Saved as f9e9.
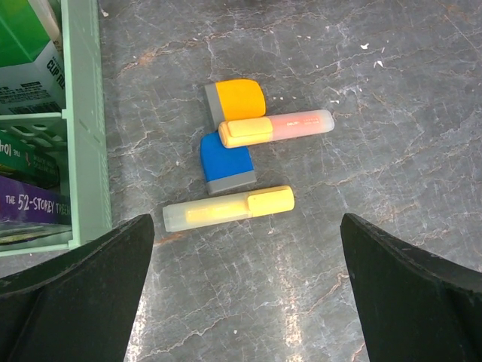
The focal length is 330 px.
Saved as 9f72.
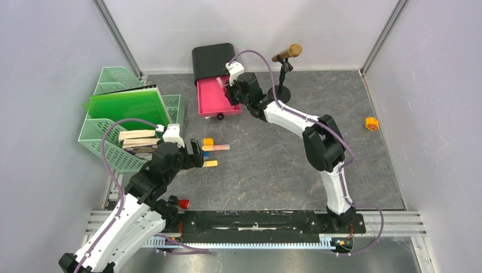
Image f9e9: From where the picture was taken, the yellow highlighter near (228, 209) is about 286 millimetres away.
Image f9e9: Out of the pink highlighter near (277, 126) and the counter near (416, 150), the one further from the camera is the counter.
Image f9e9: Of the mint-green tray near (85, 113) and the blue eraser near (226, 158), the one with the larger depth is the blue eraser.
